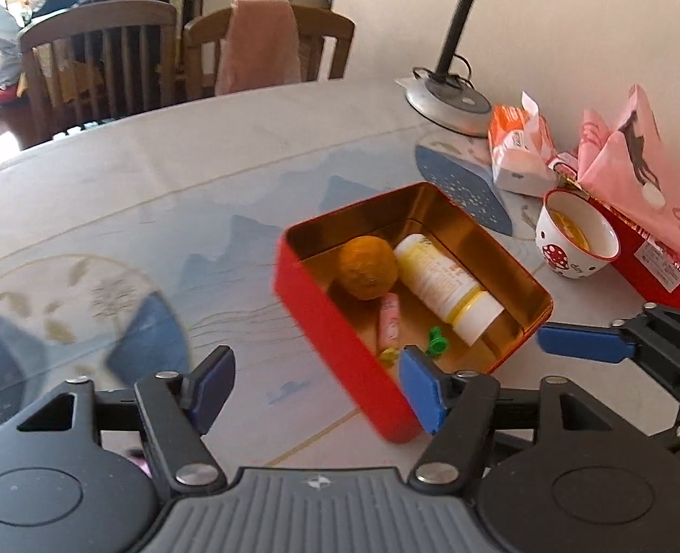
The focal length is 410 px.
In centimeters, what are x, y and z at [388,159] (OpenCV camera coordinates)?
(6.4, -15.3, 52.3)

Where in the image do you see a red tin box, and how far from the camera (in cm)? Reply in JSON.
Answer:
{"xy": [323, 318], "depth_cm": 29.6}

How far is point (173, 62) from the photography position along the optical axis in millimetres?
958

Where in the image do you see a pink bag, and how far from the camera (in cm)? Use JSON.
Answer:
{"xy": [650, 165], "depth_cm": 41.8}

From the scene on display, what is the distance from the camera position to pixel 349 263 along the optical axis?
325 millimetres

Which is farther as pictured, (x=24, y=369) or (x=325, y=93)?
(x=325, y=93)

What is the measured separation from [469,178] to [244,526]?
0.550m

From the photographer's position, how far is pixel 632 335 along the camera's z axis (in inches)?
6.39

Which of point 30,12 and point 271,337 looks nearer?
point 271,337

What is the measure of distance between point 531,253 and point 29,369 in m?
0.535

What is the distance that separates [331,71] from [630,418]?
1034mm

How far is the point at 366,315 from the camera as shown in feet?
1.169

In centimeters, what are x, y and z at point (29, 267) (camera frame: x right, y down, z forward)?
(-29.3, -0.5, 30.8)

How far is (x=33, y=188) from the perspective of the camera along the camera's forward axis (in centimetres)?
36.7

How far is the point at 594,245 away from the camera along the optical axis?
451mm

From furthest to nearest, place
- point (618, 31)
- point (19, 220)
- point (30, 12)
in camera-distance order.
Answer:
point (30, 12)
point (618, 31)
point (19, 220)

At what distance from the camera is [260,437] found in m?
0.274

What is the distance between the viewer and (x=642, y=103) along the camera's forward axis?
0.405 metres

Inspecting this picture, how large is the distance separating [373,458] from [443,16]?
912 millimetres
